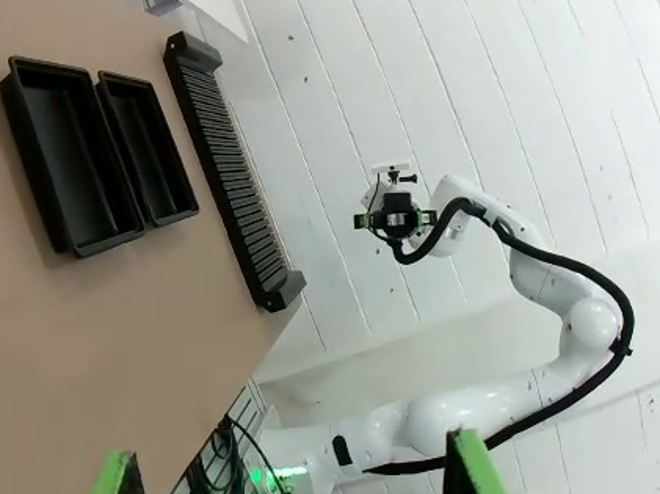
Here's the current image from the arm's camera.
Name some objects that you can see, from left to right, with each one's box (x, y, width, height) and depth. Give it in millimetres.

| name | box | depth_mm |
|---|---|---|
| black plastic tray | [0, 56, 144, 201] | 515 |
| black plastic tray | [97, 72, 102, 154] | 691 |
| black slotted rack | [165, 31, 141, 281] | 886 |

